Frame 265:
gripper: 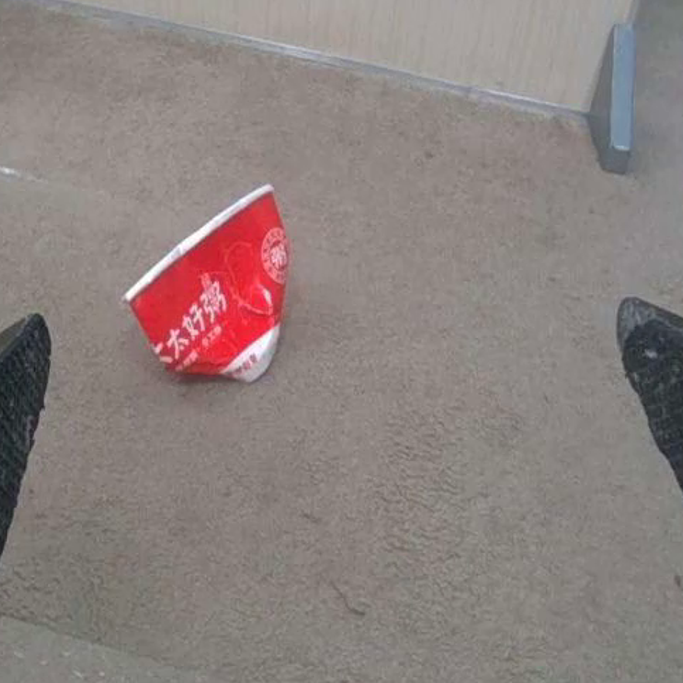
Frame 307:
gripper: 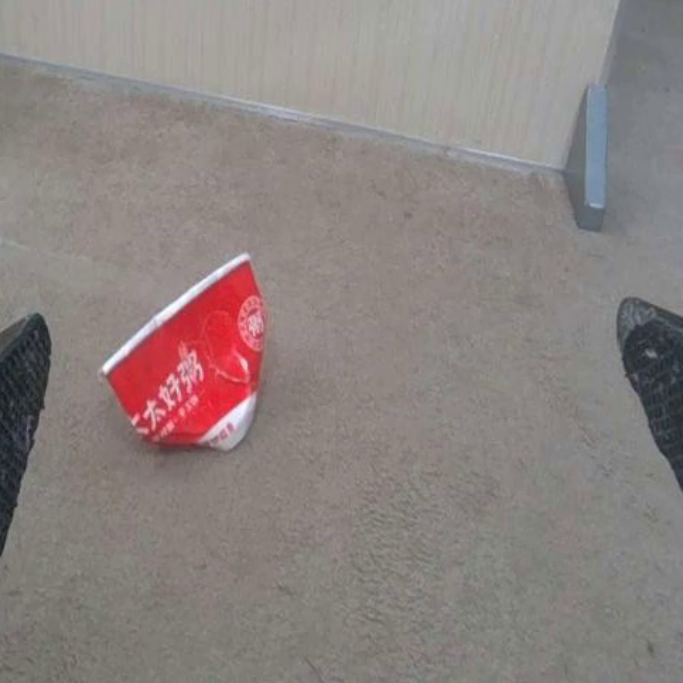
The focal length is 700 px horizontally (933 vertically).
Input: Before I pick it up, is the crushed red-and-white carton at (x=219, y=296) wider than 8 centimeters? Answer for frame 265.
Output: Yes.
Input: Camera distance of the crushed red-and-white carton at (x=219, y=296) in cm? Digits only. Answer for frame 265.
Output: 58
